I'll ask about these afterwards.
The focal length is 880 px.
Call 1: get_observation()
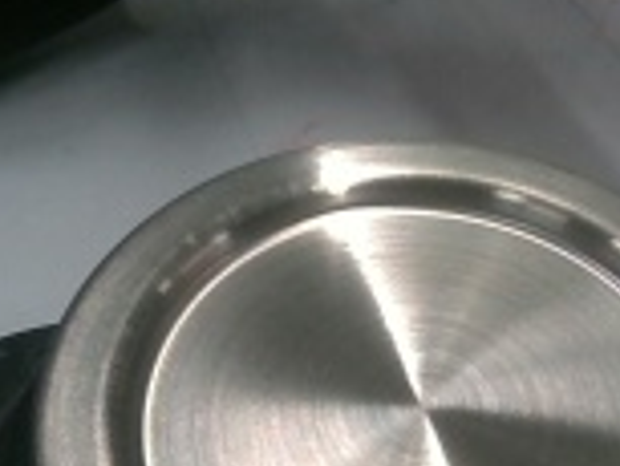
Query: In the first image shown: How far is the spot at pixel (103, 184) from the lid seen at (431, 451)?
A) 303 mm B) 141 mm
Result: B)
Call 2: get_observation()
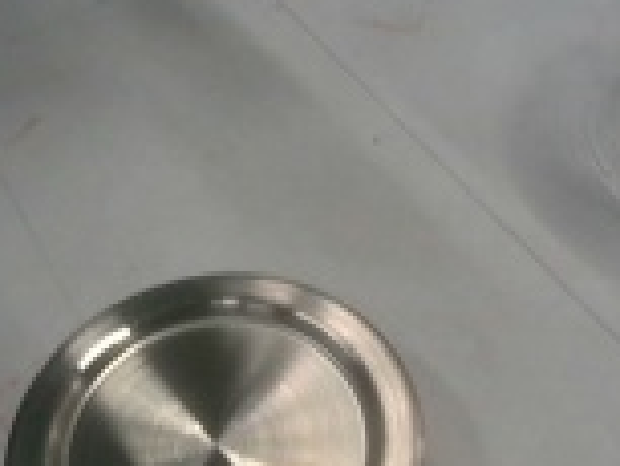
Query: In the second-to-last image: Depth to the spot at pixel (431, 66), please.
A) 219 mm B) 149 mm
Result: A)
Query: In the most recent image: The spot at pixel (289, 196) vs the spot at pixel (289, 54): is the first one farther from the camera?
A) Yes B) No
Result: B)
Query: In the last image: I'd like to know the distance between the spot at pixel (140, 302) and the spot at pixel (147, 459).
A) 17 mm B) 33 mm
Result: B)
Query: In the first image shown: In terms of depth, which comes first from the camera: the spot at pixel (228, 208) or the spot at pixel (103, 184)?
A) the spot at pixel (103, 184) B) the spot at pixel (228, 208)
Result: B)
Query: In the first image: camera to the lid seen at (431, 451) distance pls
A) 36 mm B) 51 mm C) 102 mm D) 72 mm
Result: D)
